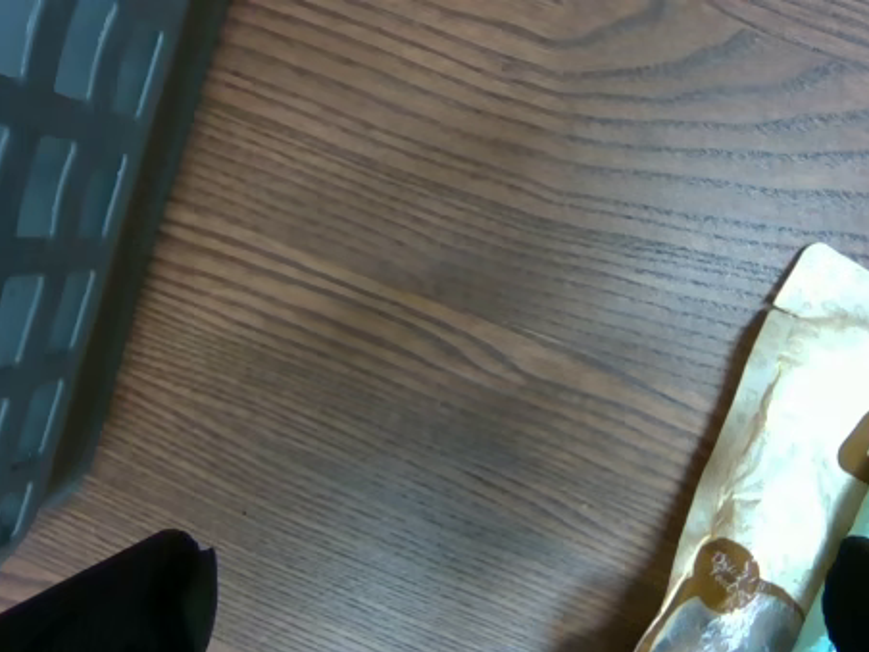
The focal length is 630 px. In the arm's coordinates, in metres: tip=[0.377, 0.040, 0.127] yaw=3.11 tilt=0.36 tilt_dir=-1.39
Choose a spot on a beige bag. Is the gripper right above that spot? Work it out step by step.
Beige bag: pixel (862, 364)
Where the gripper would land: (531, 404)
Error right in the image ~ 0.105 m
Error up in the image ~ 0.019 m
Image right, in the arm's axes = (cos(yaw), sin(yaw)) = (cos(3.11), sin(3.11)) = (-1.000, 0.032)
Image up, in the arm's axes = (-sin(yaw), cos(yaw)) = (-0.032, -1.000)
Move = error right * image right + error up * image up = 0.105 * (-1.000, 0.032) + 0.019 * (-0.032, -1.000) = (-0.106, -0.016) m
Goal = tip + move = (0.377, 0.040) + (-0.106, -0.016) = (0.271, 0.024) m
Distance to move = sqrt((-0.106)**2 + (-0.016)**2) = 0.107 m
Lined up (within 0.02 m)? 0.107 >= 0.02, so no
